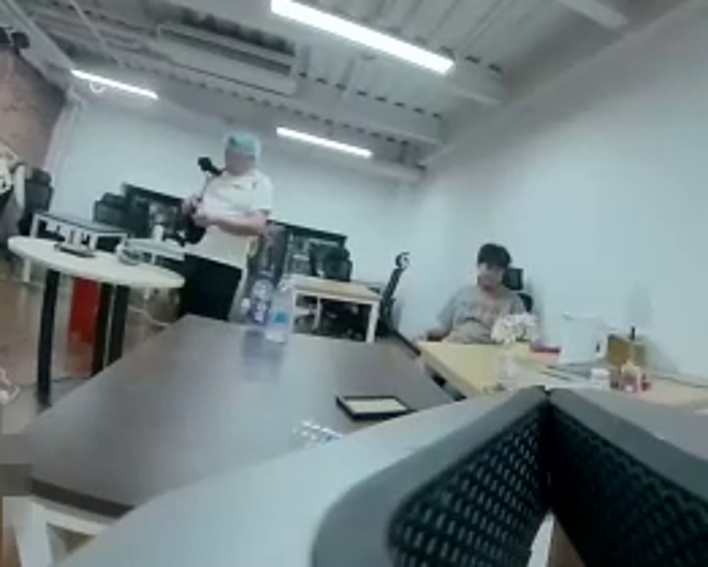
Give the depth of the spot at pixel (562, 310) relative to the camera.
241 cm
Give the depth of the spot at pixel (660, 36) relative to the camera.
158 cm
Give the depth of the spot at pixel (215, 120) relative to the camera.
538 cm
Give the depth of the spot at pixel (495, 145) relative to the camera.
360 cm
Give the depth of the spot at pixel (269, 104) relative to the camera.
536 cm
